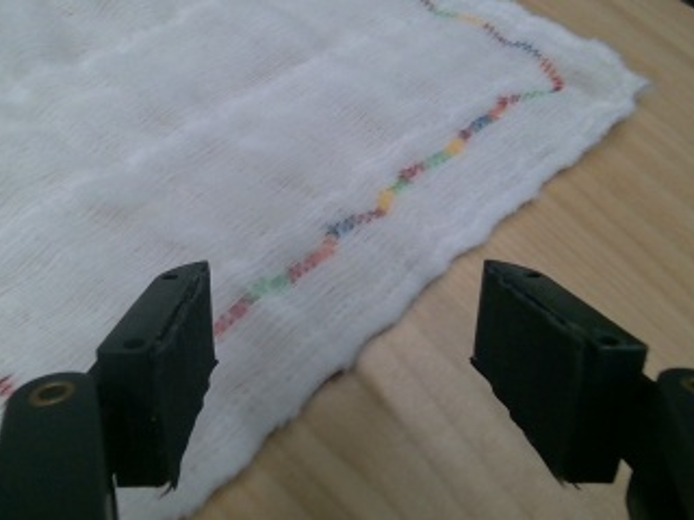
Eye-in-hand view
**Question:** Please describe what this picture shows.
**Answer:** The picture shows a white cloth with a line of multicoloured stitching lying on a light wooden surface, with two black gripper jaws in the foreground.

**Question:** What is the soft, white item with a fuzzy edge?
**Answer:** It is a piece of cloth.

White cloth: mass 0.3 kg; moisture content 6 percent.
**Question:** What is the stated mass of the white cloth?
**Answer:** 0.3 kg

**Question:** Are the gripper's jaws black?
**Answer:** Yes, the gripper's jaws are black.

**Question:** Which has the larger depth value, the spot at pixel x=248, y=466 or the spot at pixel x=486, y=248? Reply in plain English.
**Answer:** The spot at pixel x=486, y=248 is the farther one.

